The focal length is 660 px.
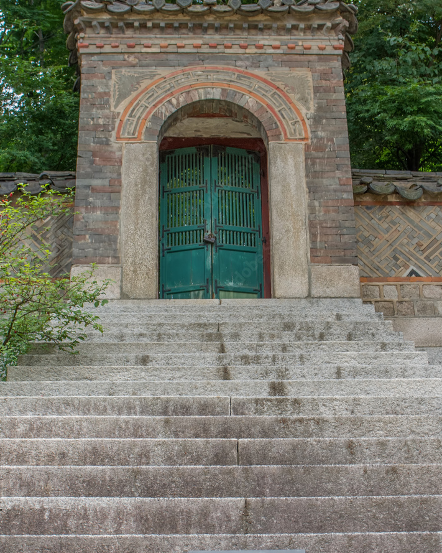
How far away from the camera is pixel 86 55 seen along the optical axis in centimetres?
971

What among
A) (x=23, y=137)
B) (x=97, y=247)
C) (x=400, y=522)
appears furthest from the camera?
(x=23, y=137)

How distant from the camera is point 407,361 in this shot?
19.6ft

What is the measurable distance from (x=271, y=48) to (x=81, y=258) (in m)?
4.17

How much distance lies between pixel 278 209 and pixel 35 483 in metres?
5.85

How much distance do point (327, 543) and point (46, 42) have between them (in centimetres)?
1486

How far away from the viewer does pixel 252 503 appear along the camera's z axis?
3.86 metres

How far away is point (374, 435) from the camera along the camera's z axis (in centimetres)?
468

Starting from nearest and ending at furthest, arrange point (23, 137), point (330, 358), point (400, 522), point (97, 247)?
point (400, 522), point (330, 358), point (97, 247), point (23, 137)

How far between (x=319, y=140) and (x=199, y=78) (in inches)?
77.7

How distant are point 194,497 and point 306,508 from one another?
676 mm

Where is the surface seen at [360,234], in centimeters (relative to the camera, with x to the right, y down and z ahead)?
(204, -61, 966)

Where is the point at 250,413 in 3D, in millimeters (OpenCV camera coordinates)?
(222, 1016, 4904)

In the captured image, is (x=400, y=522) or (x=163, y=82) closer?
(x=400, y=522)

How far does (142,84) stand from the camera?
31.4 feet

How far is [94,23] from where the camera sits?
9663 mm

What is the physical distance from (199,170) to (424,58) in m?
5.42

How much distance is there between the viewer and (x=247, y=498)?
3.88 meters

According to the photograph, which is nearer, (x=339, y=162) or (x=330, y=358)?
(x=330, y=358)

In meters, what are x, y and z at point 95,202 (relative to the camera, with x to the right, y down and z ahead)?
(-1.71, -1.01, 9.04)

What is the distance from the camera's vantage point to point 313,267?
887 centimetres

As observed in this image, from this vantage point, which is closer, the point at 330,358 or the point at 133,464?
the point at 133,464

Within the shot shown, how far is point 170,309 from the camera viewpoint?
7.71m
